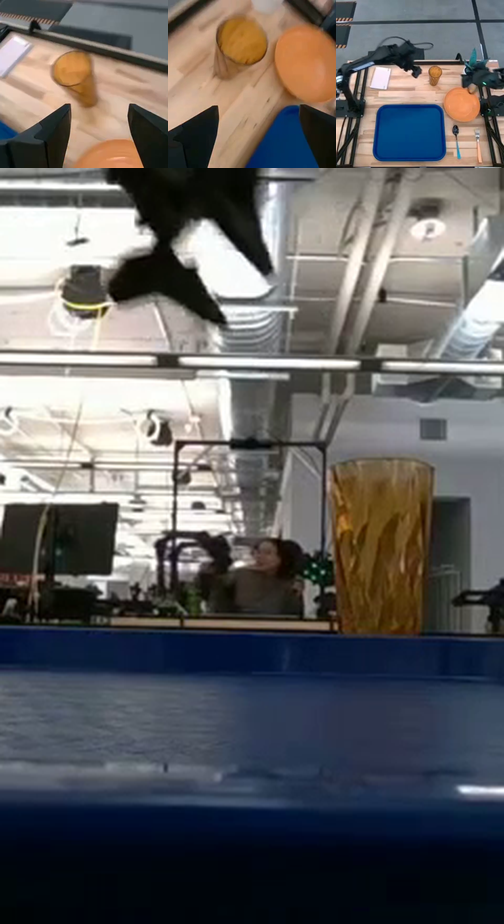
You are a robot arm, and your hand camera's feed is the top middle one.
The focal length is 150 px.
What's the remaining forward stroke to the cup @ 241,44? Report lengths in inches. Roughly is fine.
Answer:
8 inches
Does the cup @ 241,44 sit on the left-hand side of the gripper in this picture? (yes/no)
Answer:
yes
